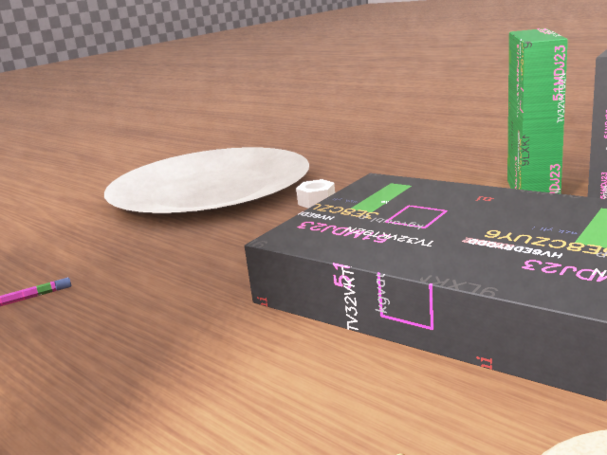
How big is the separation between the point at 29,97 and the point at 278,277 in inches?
60.78

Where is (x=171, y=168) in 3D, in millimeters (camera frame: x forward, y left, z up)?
(913, 186, 83)

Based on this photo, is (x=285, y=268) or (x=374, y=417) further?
(x=285, y=268)

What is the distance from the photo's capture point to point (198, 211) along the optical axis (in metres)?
0.767

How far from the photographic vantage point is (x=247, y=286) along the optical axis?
570 millimetres

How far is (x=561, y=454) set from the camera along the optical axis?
17.6cm

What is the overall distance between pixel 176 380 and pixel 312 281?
0.122 metres

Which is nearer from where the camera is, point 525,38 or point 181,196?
point 525,38

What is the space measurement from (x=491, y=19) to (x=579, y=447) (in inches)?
96.91

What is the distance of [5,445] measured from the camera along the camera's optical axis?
0.402 meters

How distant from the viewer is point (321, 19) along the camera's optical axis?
128.66 inches

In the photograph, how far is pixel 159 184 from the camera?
34.30 inches

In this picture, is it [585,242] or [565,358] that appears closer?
[565,358]

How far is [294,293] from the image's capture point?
1.658 feet

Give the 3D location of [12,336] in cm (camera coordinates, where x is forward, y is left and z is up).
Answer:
(53.2, 23.8, -8.9)

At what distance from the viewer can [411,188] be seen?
23.75 inches

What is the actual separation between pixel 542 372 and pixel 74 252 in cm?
48.9
